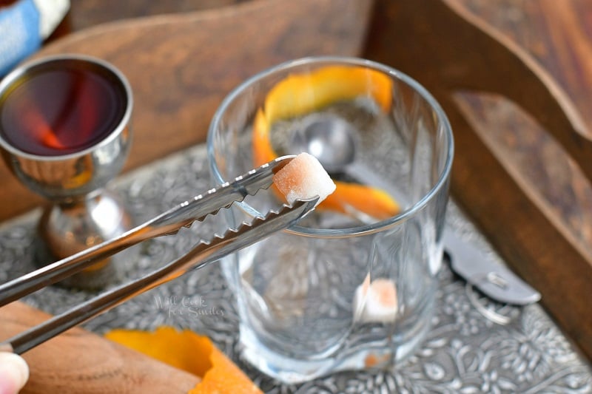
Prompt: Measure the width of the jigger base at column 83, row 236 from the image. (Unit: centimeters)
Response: 3.6 centimeters

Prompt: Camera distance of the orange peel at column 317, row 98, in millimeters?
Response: 495 millimeters

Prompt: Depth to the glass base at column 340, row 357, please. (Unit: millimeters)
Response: 433 millimeters

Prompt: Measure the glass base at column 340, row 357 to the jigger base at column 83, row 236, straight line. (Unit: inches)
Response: 4.5 inches

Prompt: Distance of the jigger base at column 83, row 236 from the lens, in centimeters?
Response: 46.4 centimeters

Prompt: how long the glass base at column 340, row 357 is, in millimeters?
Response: 66 millimeters

